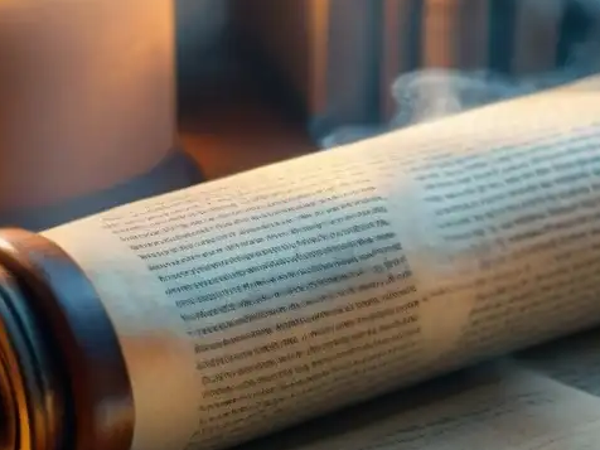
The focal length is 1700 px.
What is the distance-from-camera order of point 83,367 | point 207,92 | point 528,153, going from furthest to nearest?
point 207,92 > point 528,153 > point 83,367

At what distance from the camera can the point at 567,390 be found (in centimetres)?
90

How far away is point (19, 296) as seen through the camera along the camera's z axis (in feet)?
2.46

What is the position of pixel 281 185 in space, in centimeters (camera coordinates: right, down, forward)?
(-1, -2, 86)

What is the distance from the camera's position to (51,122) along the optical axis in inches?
39.1

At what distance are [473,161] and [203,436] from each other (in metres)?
0.22

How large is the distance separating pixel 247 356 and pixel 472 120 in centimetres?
24

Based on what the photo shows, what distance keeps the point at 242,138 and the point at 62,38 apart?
1.09 ft

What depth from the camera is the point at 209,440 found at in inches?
31.4

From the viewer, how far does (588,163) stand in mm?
930

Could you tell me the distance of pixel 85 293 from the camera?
753 millimetres

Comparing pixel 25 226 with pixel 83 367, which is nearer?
pixel 83 367

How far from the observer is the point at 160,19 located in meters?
1.05

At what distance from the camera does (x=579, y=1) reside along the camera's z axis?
52.5 inches

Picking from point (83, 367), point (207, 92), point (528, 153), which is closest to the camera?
point (83, 367)

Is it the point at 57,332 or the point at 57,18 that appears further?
the point at 57,18

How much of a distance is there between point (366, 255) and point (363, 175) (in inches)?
2.3

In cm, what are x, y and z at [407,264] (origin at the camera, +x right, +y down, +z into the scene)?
(5, 2, 84)

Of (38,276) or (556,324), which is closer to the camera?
(38,276)

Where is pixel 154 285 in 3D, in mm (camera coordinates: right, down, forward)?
(-66, 28, 776)

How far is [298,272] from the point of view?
814mm

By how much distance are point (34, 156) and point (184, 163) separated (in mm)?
136

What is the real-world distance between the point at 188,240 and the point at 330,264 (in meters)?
0.07
